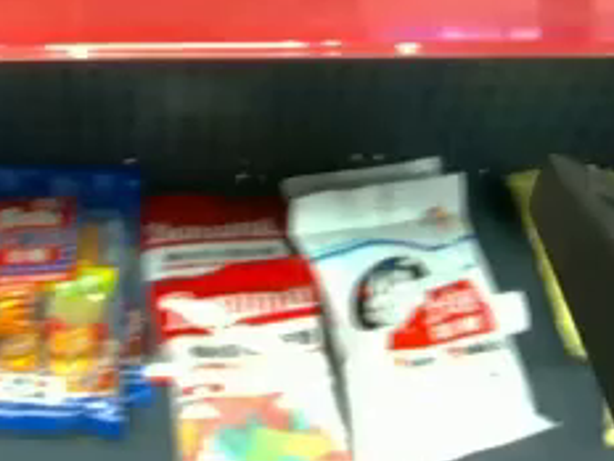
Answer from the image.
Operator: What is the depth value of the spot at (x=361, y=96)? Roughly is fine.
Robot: 72 cm.
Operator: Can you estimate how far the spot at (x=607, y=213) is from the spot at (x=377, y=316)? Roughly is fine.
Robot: 52 cm.
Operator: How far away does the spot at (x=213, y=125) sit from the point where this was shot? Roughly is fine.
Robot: 71 cm.
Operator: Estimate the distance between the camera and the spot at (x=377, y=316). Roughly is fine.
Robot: 64 cm.
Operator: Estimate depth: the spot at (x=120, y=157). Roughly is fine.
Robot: 72 cm.
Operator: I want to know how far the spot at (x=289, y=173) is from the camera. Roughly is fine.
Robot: 76 cm.
